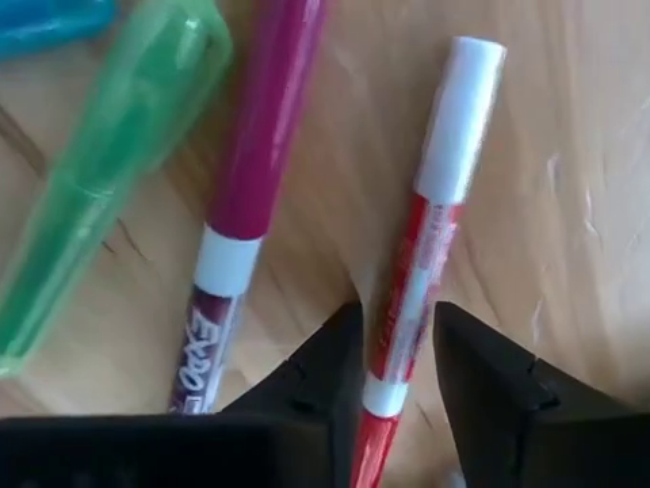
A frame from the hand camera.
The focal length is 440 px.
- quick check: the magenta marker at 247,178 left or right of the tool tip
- left
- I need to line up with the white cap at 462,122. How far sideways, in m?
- right by 0.01 meters
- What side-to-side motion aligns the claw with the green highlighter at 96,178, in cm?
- left by 6 centimeters
